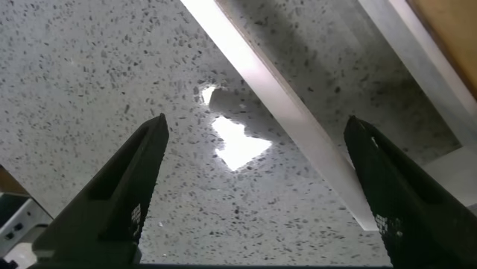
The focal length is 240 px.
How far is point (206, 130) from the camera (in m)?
0.161
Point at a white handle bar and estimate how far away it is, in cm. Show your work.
Pixel: (283, 112)
Opposite edges: (275, 118), (299, 98)
Size in pixels = √((299 − 275)² + (118 − 98)²) = 31 px
Physical size ≈ 1.4 cm
Depth = focal length × physical size / size in pixels = 240 × 1.4 / 31 = 10.8 cm
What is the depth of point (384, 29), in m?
0.116
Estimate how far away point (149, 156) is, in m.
0.102
